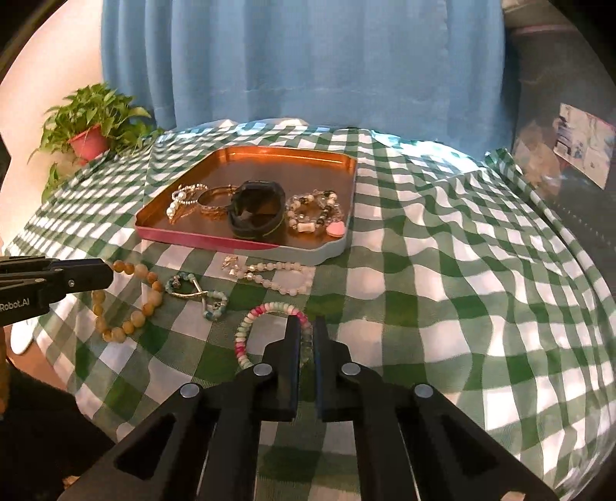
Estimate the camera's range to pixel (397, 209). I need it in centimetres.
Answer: Around 26.4 centimetres.
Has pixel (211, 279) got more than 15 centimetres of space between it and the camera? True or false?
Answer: true
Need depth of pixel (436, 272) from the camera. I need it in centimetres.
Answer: Roughly 18.8 centimetres from the viewpoint.
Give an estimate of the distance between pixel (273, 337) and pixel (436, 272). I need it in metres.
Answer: Looks like 0.148 metres.
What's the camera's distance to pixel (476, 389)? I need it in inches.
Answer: The depth is 4.4 inches.
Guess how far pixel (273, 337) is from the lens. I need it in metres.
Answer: 0.150 metres from the camera.
